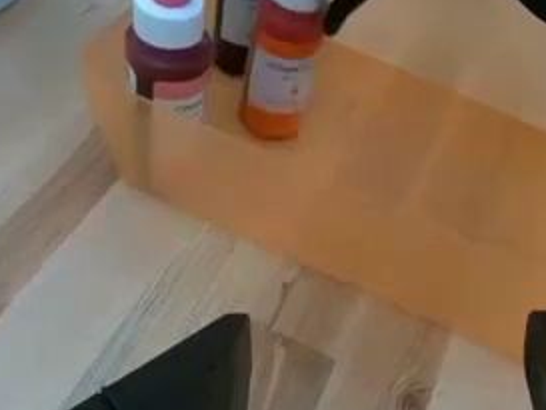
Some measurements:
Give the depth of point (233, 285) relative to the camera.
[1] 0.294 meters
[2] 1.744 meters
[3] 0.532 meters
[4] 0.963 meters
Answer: 1
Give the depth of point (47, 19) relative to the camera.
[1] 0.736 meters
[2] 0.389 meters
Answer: 2
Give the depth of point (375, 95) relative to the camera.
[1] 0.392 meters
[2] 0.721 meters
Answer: 1
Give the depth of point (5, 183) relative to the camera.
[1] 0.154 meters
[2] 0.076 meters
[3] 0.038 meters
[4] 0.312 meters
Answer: 4
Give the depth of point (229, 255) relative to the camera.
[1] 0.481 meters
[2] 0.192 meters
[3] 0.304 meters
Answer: 3
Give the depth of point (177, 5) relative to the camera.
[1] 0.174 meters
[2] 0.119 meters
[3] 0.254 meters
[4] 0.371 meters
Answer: 3
